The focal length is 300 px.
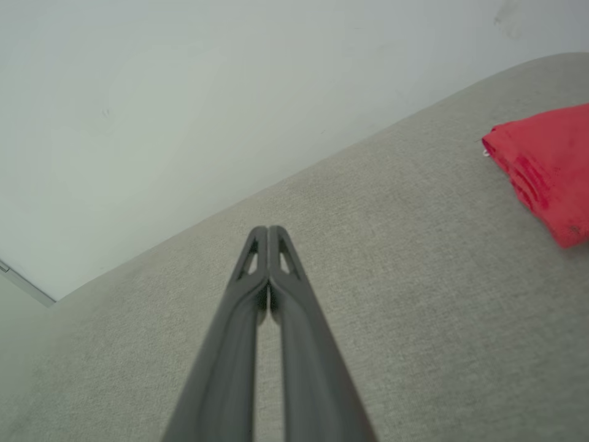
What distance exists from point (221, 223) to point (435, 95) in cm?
48.7

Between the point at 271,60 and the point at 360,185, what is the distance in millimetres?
371

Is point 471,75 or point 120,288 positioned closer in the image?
point 120,288

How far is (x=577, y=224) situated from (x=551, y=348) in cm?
7.1

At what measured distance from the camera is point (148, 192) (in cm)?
72.6

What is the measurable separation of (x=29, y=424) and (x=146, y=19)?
0.66 m

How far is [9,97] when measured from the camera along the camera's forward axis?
0.59 metres

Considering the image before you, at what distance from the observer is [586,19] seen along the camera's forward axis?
0.55 metres

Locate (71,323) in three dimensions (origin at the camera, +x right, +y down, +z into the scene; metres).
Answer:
(-0.374, 0.174, 0.465)

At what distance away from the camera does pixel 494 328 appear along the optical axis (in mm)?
183

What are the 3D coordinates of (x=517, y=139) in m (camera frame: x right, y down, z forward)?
(0.178, -0.066, 0.253)

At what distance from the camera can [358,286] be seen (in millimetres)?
244

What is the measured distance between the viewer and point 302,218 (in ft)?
1.17

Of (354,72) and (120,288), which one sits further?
(354,72)

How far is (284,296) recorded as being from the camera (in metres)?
0.08

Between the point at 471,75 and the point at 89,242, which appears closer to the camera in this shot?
the point at 471,75

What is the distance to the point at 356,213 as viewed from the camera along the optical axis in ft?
1.02

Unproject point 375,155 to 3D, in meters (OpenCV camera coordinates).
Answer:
(0.102, -0.085, 0.397)

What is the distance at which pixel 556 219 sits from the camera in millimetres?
190

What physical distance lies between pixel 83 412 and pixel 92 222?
0.63 metres

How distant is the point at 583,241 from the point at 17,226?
114.8 cm

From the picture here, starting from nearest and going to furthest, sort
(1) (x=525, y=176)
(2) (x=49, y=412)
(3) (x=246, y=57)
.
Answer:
(1) (x=525, y=176) → (2) (x=49, y=412) → (3) (x=246, y=57)

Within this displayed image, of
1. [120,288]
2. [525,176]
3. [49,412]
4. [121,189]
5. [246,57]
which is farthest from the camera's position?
[121,189]
